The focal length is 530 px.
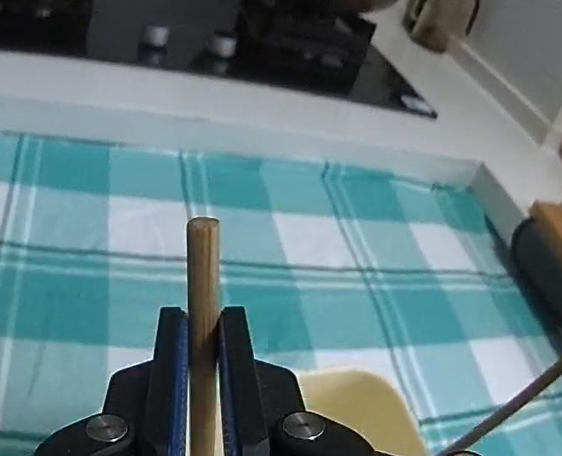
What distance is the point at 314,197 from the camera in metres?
0.586

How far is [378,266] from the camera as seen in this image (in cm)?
53.7

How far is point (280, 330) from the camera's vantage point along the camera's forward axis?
1.419 ft

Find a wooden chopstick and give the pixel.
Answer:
(202, 393)

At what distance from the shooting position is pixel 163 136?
53.7 cm

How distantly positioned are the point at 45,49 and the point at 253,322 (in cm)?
38.4

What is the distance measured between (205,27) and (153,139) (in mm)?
271

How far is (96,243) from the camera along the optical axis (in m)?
0.430

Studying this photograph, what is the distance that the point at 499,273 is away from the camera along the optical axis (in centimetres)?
60.8

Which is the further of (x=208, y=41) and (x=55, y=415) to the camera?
(x=208, y=41)

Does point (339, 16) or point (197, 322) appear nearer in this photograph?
point (197, 322)

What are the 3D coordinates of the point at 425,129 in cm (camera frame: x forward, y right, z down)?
(70.3, 20.2, -13.3)

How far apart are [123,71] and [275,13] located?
0.288 meters

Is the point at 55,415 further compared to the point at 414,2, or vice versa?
the point at 414,2

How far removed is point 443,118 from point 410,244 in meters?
0.271

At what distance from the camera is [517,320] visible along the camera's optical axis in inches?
21.59

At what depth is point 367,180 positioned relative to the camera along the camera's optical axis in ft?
2.113

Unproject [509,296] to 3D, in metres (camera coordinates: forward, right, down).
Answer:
(0.579, 0.272, 0.083)
